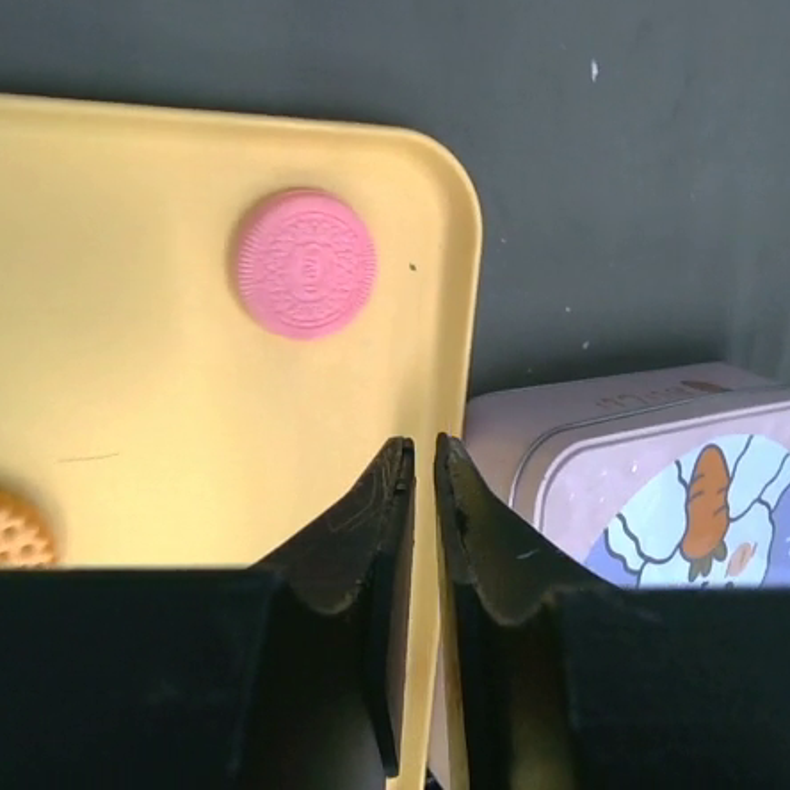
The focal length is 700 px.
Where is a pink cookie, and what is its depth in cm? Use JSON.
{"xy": [305, 264], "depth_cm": 20.7}
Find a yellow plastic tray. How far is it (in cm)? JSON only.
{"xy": [40, 239], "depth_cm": 17.5}
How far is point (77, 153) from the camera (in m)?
0.173
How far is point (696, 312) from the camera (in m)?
0.321
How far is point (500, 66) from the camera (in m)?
0.231
